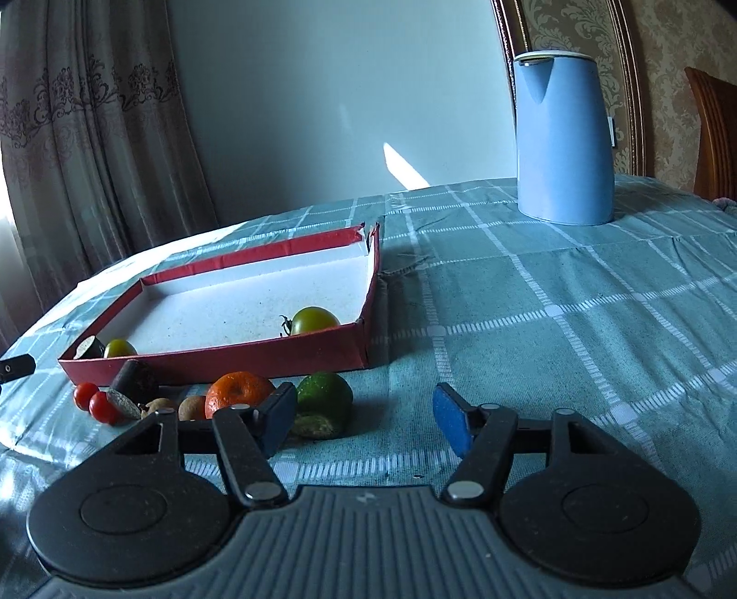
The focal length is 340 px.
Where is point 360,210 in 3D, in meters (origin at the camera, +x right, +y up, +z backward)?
(-0.009, 0.166, -0.566)

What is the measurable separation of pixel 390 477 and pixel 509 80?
971mm

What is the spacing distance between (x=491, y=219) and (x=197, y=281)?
0.380m

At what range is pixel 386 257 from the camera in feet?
1.191

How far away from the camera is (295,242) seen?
37.1 cm

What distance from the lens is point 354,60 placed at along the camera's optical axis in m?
0.890

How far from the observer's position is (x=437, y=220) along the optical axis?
44.3 cm

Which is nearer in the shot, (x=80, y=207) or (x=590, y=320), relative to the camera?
(x=590, y=320)

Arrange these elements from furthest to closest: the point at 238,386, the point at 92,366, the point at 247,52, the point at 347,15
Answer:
the point at 247,52 → the point at 347,15 → the point at 92,366 → the point at 238,386

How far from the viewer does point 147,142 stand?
0.997 meters

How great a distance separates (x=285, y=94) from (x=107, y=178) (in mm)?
676

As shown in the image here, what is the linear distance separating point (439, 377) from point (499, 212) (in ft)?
1.092

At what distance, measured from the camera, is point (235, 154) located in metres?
1.169

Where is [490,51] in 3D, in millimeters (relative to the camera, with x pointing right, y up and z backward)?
(363, 744, -746)

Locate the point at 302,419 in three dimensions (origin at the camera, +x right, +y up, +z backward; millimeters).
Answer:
(-32, -56, -166)

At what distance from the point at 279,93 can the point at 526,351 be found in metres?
1.192

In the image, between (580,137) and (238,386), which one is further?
(580,137)

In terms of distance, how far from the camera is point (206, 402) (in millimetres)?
171

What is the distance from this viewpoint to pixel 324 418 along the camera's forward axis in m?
0.165

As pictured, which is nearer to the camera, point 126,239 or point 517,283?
point 517,283

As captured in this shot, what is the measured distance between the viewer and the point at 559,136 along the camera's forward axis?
0.328 m

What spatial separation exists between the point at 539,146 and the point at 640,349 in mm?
297

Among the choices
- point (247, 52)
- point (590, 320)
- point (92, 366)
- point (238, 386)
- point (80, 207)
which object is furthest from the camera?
point (247, 52)
